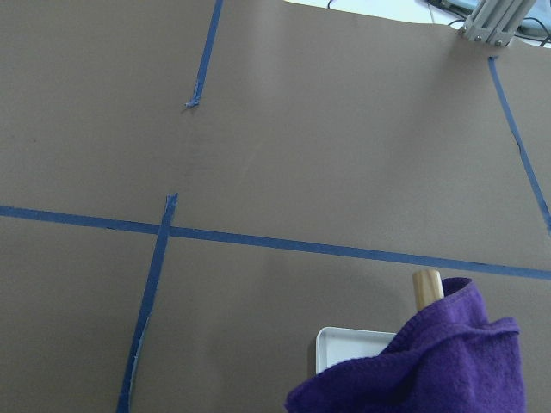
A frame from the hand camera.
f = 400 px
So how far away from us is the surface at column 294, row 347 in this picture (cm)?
32.7 cm
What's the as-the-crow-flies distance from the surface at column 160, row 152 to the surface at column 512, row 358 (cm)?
34.4 cm
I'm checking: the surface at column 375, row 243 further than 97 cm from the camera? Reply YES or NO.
NO
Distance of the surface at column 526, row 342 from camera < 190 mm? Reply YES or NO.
NO
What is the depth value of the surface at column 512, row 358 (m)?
0.230 m
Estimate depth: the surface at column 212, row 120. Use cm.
44.5 cm
